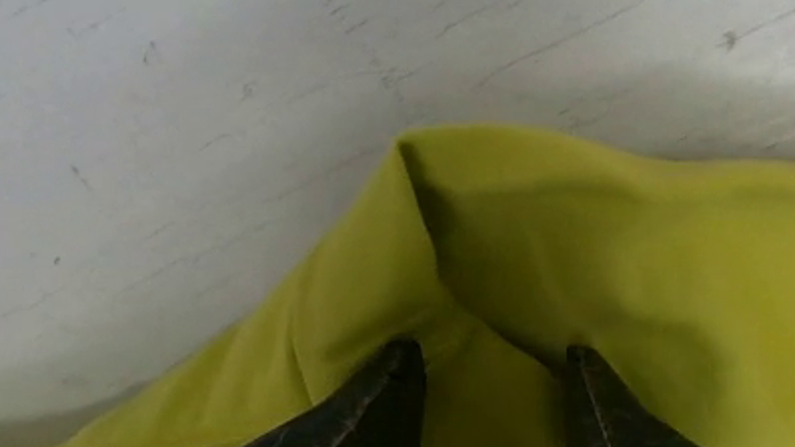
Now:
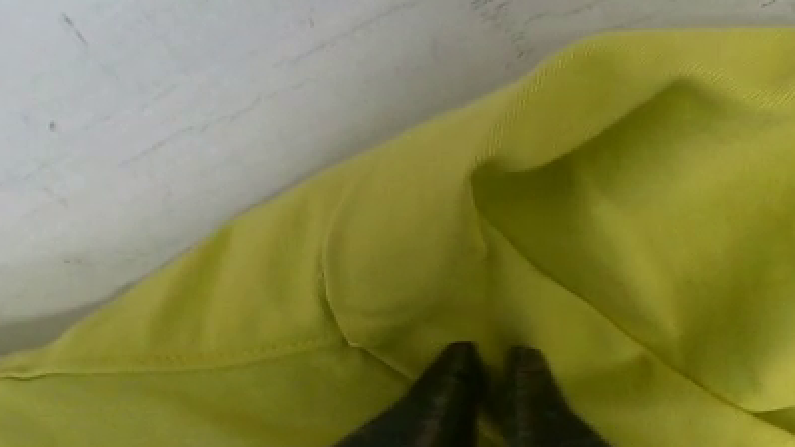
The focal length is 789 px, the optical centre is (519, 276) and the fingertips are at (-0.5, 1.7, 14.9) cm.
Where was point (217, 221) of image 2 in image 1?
[205, 339]
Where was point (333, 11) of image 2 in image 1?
[310, 157]
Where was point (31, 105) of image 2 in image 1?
[37, 243]
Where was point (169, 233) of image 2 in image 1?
[160, 351]
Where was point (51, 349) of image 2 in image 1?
out of view
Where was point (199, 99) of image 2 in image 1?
[191, 234]
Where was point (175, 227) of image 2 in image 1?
[166, 345]
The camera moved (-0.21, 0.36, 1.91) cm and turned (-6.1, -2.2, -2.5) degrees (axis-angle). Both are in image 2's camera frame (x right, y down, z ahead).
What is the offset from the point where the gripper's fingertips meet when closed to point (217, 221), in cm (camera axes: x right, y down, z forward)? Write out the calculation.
Match in image 1: (205, 339)
Lens distortion: small
Corrected for the turn = (205, 339) rotated by (6.1, 2.2, 2.5) degrees = (240, 242)
Shift in x = 240 - 217 = 23 px
Pixels from centre = 240 - 519 = -279 px
Depth = (focal length * move right - pixels from centre * move ahead) / shift = (789 * (-0.21) - (-279) * 1.91) / 23 = (-165.69 - (-532.89)) / 23 = 367.2 / 23 = 16.0 cm
Right of the camera = (x - centre x) * depth / focal length = (217 - 519) * 16.0 / 789 = -6.1 cm
Down from the camera = (y - centre y) * depth / focal length = (221 - 276) * 16.0 / 789 = -1.1 cm
From the fingertips = (right, down, depth) - fingertips = (-6.1, -1.1, 16.0) - (-0.5, 1.7, 14.9) = (-5.6, -2.8, 1.1) cm
Would closing now pinch that exact spot? no
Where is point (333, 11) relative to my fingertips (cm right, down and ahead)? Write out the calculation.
Match in image 1: (310, 157)
Lens distortion: small
Corrected for the turn = (310, 157) rotated by (6.1, 2.2, 2.5) degrees = (345, 62)
Shift in y = 62 - 11 = 51 px
Pixels from centre = 62 - 276 = -214 px
Depth = (focal length * move down - pixels from centre * move ahead) / shift = (789 * 0.36 - (-214) * 1.91) / 51 = (284.04 - (-408.74)) / 51 = 692.78 / 51 = 13.6 cm
Right of the camera = (x - centre x) * depth / focal length = (333 - 519) * 13.6 / 789 = -3.2 cm
Down from the camera = (y - centre y) * depth / focal length = (11 - 276) * 13.6 / 789 = -4.6 cm
From the fingertips = (right, down, depth) - fingertips = (-3.2, -4.6, 13.6) - (-0.5, 1.7, 14.9) = (-2.7, -6.3, -1.3) cm
Would closing now pinch that exact spot? no
